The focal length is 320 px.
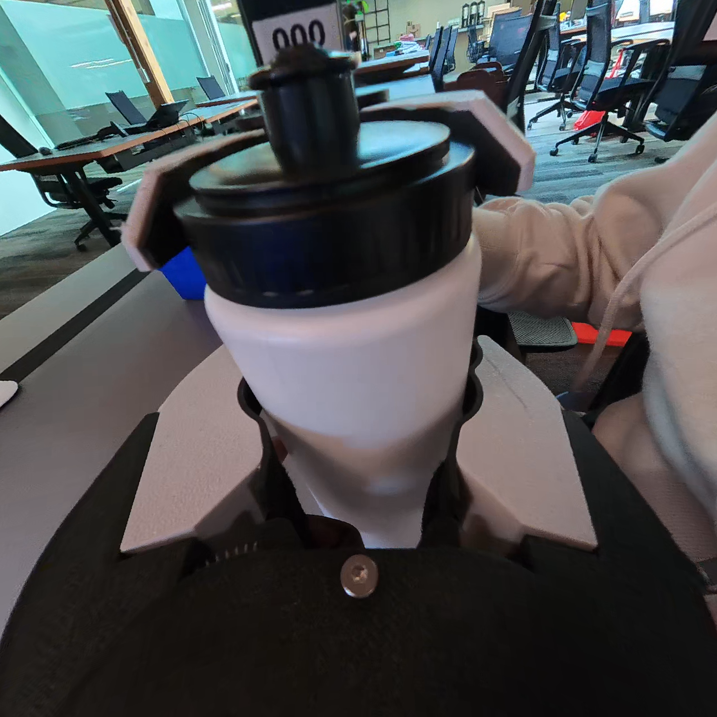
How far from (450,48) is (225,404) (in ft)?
13.463

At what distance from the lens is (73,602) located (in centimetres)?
5.1

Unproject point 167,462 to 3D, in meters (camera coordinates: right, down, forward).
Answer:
(-0.044, 0.024, 0.073)

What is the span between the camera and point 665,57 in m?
2.318

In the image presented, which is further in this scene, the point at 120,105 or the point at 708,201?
the point at 120,105

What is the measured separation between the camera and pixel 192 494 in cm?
6.6

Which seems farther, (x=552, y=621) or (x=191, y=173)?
(x=191, y=173)

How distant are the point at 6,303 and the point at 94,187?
3.880 ft

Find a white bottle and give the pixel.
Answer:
(353, 369)

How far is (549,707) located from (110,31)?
6954 millimetres

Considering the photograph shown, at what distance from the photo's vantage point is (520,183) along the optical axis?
6.4cm

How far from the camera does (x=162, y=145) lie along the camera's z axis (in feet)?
7.312

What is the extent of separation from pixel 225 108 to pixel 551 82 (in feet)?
11.089

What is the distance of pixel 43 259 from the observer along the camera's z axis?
2.884m

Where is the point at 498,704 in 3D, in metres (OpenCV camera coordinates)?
(0.017, 0.042, 0.038)

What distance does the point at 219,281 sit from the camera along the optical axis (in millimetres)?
66

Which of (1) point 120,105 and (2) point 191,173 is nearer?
(2) point 191,173

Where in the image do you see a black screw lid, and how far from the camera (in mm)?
(329, 234), 53 mm

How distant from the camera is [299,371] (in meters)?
0.069

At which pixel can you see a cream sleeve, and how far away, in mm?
(557, 247), 279 mm
